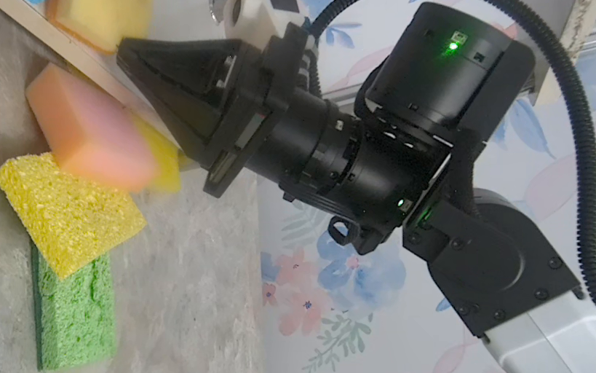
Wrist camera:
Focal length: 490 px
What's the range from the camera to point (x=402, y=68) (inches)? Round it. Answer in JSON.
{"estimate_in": 13}
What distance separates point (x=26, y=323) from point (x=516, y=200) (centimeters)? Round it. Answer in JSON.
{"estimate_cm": 75}
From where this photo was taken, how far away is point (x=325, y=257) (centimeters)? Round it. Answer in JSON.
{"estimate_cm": 90}
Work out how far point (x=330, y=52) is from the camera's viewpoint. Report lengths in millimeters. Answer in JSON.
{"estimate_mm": 868}
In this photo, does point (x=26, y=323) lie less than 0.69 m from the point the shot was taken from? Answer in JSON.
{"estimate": true}
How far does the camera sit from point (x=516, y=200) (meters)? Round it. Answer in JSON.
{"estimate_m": 0.86}
